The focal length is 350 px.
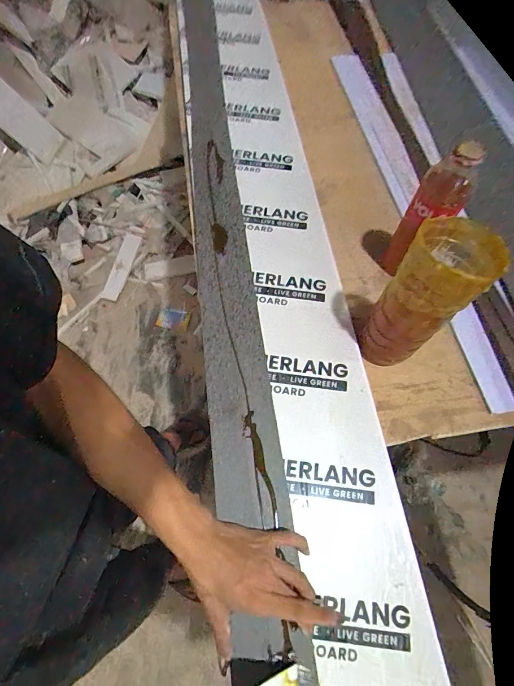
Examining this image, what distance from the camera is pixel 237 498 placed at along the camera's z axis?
0.43 meters

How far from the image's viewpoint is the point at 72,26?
1.55m

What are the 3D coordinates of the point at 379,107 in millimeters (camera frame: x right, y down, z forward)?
(270, -518, 774)

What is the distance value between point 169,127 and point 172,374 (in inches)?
43.75

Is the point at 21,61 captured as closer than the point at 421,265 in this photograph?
No

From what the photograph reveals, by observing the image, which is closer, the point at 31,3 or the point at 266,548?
the point at 266,548

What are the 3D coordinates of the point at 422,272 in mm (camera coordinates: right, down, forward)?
(169, -72, 359)

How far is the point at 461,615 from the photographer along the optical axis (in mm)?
1015

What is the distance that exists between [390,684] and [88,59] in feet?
7.31

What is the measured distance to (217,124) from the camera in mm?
723

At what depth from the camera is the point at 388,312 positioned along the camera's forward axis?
43.5 cm

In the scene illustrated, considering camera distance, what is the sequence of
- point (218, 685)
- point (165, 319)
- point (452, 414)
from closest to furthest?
point (452, 414) < point (218, 685) < point (165, 319)

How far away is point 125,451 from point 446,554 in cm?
117.5

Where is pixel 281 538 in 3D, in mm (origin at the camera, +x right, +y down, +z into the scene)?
(28, 221, 400)

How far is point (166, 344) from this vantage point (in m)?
1.40

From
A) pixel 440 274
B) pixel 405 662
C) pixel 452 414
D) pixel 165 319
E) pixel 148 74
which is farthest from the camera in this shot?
pixel 148 74

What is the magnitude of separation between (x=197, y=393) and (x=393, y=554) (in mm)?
967

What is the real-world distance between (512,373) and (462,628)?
0.90m

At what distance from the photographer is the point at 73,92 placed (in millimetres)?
1630

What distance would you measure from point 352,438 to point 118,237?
141.8cm

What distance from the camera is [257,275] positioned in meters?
0.56

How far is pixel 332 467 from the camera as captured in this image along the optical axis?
1.498 ft

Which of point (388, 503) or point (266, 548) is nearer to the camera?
point (266, 548)
